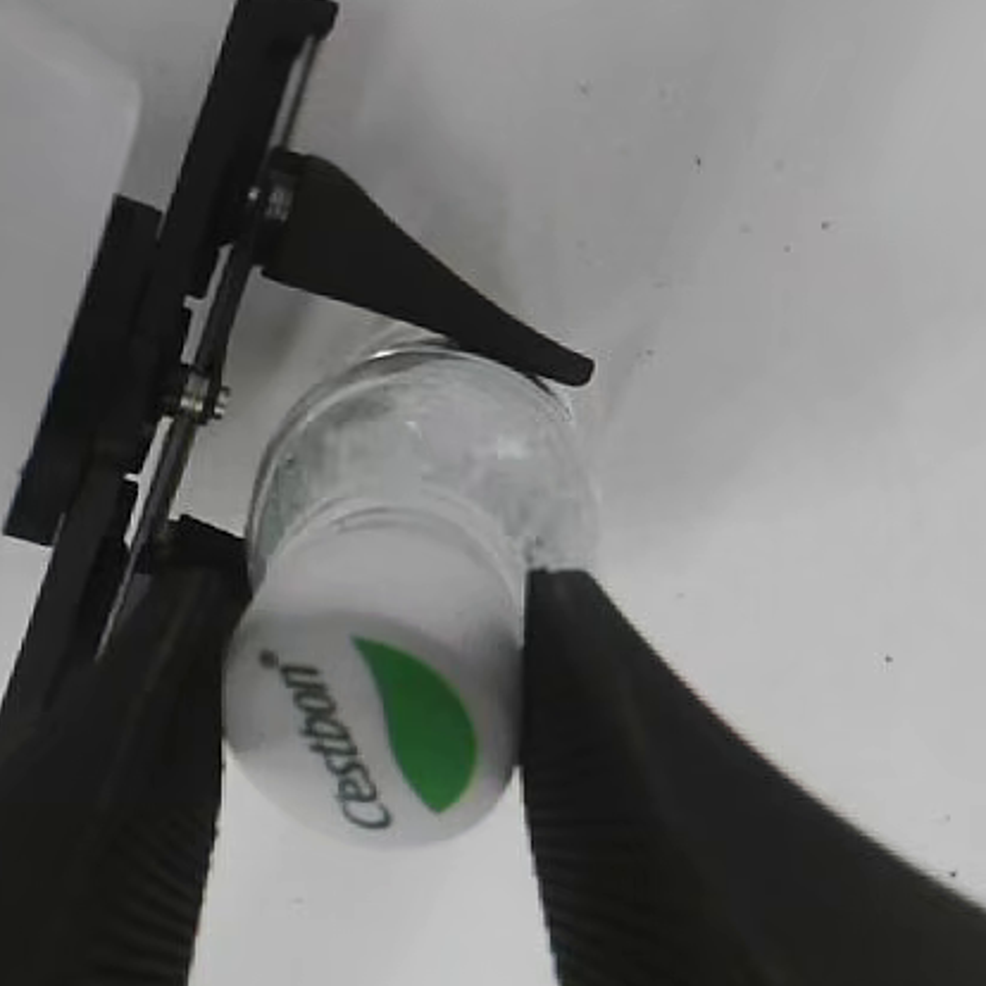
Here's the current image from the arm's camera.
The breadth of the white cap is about 1 in.
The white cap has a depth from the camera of 4 in.
